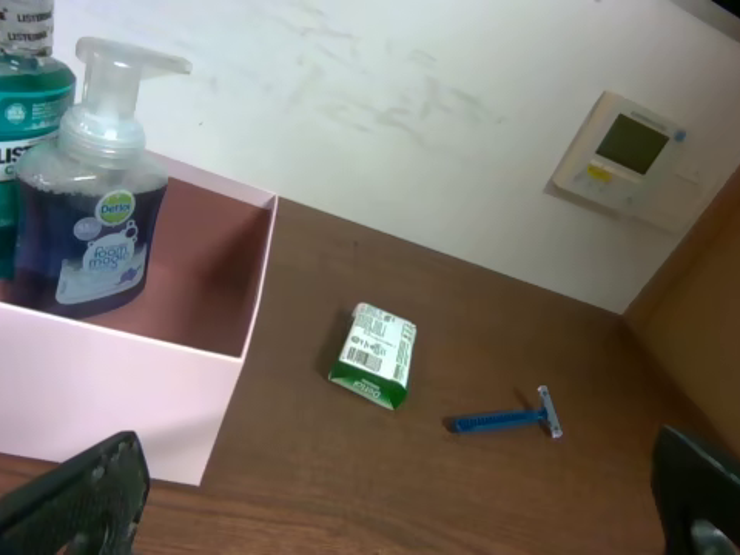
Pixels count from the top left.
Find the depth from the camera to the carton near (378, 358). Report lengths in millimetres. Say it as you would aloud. three hundred seventy-one millimetres
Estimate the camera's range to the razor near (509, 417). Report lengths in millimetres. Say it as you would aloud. four hundred nine millimetres
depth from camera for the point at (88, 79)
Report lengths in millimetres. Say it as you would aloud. two hundred sixty millimetres
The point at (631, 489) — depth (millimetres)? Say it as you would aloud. four hundred six millimetres
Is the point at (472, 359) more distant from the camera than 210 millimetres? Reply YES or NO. YES
